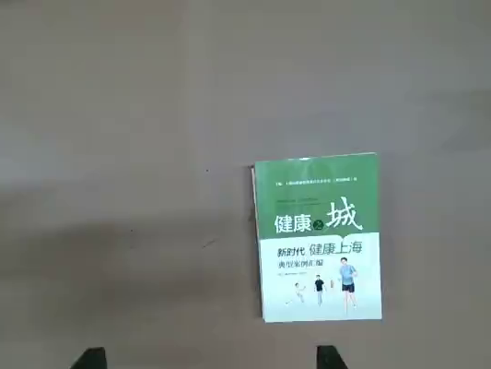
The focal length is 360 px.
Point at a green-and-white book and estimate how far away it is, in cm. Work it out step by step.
Location: (319, 237)
Edges: (314, 157), (319, 320)
Size in the image = sqrt((319 - 314)**2 + (320 - 157)**2) = 163 px
Physical size ~ 24.0 cm
Distance from the camera = focal length * physical size / size in the image = 360 * 24.0 / 163 = 53.0 cm
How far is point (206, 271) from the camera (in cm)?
57.5
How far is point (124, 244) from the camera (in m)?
0.58
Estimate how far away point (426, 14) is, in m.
0.51
